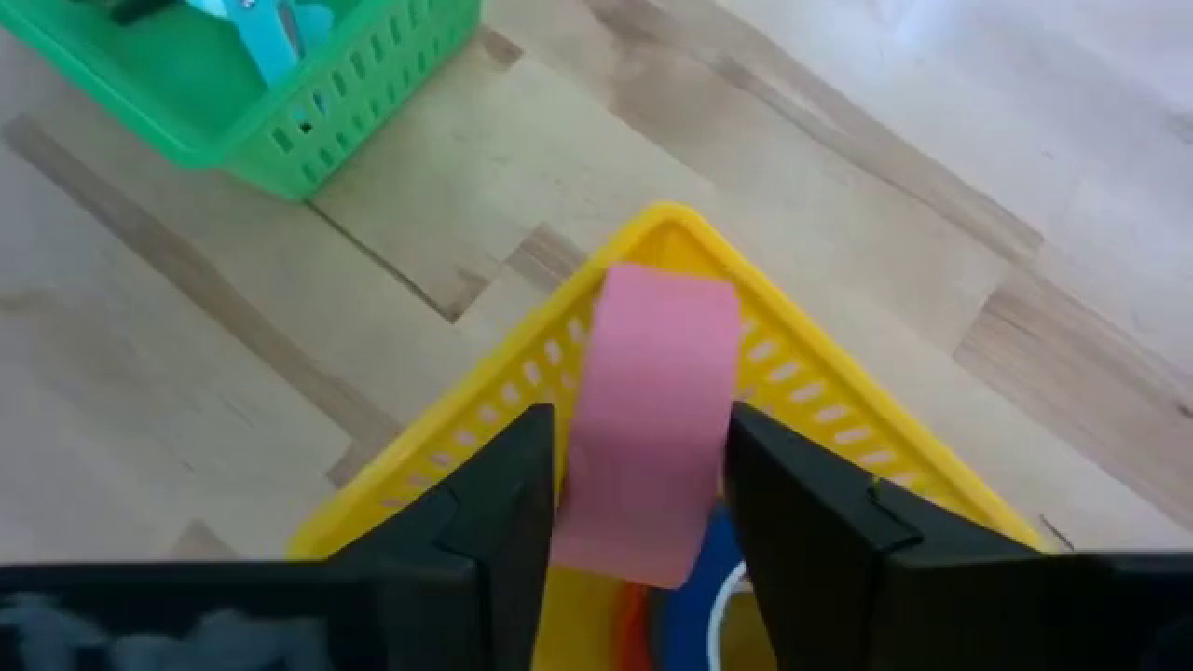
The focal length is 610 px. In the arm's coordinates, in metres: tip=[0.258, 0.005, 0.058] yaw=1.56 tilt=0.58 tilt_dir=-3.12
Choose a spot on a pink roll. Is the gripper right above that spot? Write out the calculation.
Pink roll: at (660, 355)
Going straight down, the gripper lands at: (652, 436)
Gap right in the image ~ 0.001 m
Gap up in the image ~ 0.011 m
Image right, in the arm's axes = (cos(yaw), sin(yaw)) = (cos(1.56), sin(1.56)) = (0.011, 1.000)
Image up, in the arm's axes = (-sin(yaw), cos(yaw)) = (-1.000, 0.011)
Move = gap right * image right + gap up * image up = 0.001 * (0.011, 1.000) + 0.011 * (-1.000, 0.011) = (-0.011, 0.001) m
Goal = tip + move = (0.258, 0.005) + (-0.011, 0.001) = (0.247, 0.006) m
Distance to move = sqrt((-0.011)**2 + 0.001**2) = 0.011 m
Lined up (within 0.02 m)? 0.011 < 0.02, so yes
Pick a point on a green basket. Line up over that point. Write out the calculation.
Green basket: at (168, 71)
Going straight down, the gripper lands at: (652, 436)
Gap right in the image ~ -0.153 m
Gap up in the image ~ 0.120 m
Image right, in the arm's axes = (cos(yaw), sin(yaw)) = (cos(1.56), sin(1.56)) = (0.011, 1.000)
Image up, in the arm's axes = (-sin(yaw), cos(yaw)) = (-1.000, 0.011)
Move = gap right * image right + gap up * image up = -0.153 * (0.011, 1.000) + 0.120 * (-1.000, 0.011) = (-0.122, -0.152) m
Goal = tip + move = (0.258, 0.005) + (-0.122, -0.152) = (0.136, -0.147) m
Distance to move = sqrt((-0.122)**2 + (-0.152)**2) = 0.195 m
Lined up to begin with (within 0.02 m)? 0.195 >= 0.02, so no
